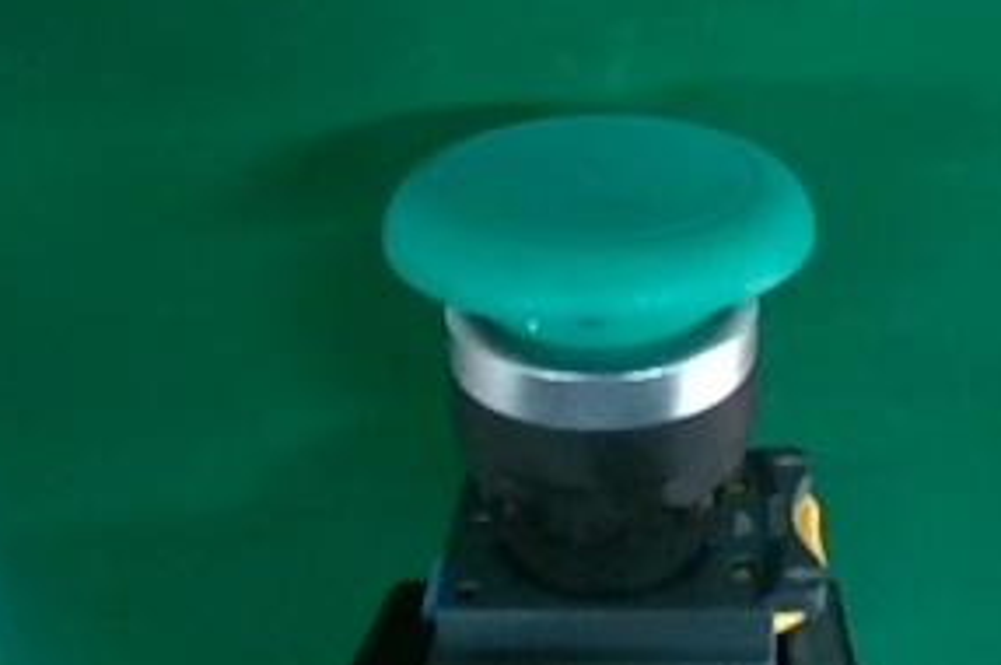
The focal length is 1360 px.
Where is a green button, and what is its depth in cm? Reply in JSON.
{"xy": [600, 236], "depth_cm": 12.9}
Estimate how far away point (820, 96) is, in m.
0.164
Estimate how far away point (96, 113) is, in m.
0.149
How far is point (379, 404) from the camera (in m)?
0.167
